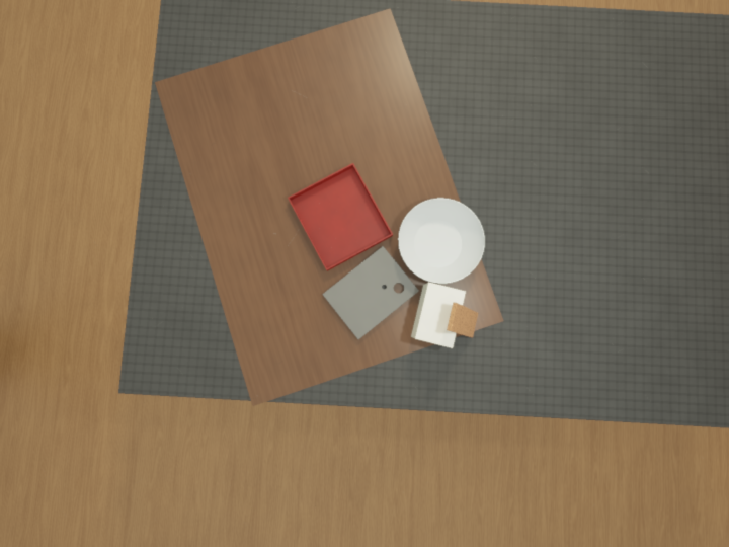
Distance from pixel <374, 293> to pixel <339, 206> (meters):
0.158
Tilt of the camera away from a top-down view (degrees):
6
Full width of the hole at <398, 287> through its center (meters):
0.018
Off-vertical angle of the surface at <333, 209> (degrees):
90
